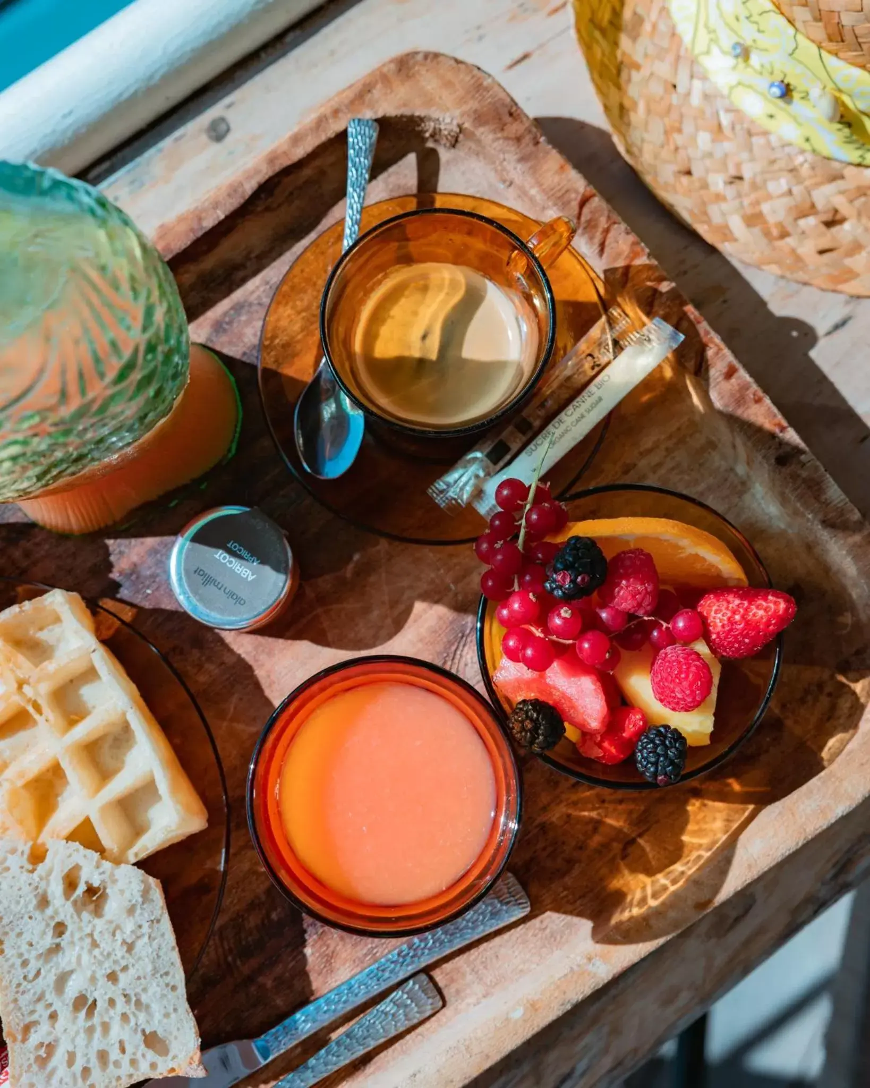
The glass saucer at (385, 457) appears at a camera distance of 55 centimeters.
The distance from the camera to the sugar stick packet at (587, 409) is 54 centimeters.
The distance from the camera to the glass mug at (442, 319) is 54 centimeters.
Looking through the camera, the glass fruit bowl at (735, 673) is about 52 centimeters away.
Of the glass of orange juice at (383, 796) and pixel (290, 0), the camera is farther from pixel (290, 0).
